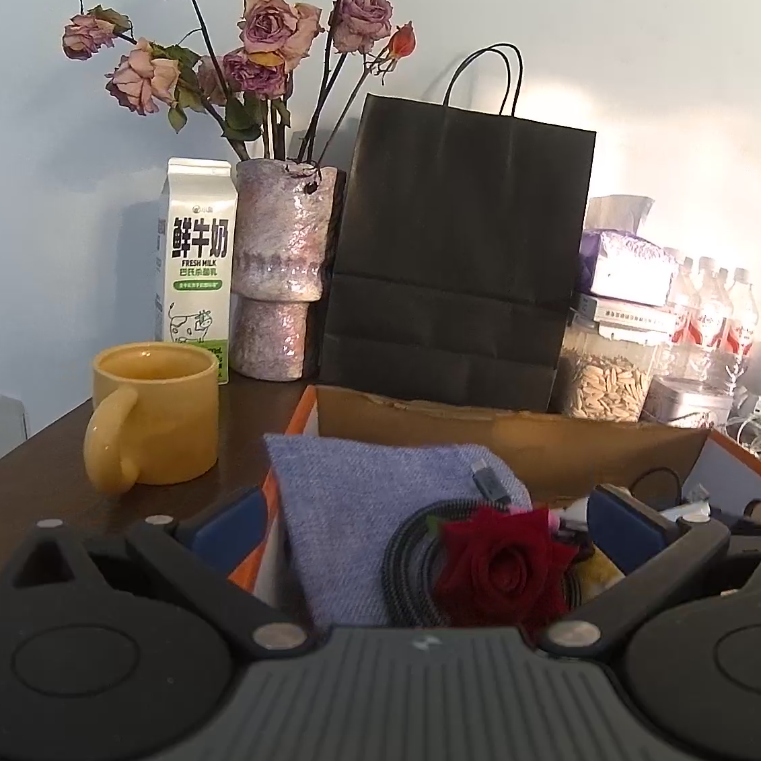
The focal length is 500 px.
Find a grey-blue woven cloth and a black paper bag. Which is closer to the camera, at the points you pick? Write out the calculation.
Grey-blue woven cloth: pixel (347, 494), depth ≈ 22.1 cm
Black paper bag: pixel (455, 267), depth ≈ 51.4 cm
Depths: 22.1 < 51.4
Answer: grey-blue woven cloth
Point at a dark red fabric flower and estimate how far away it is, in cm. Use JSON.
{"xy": [504, 570], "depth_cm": 18.1}
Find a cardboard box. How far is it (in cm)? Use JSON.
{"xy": [560, 458], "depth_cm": 36.4}
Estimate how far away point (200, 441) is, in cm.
31.8
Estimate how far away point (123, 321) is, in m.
0.627
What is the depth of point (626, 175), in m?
0.592
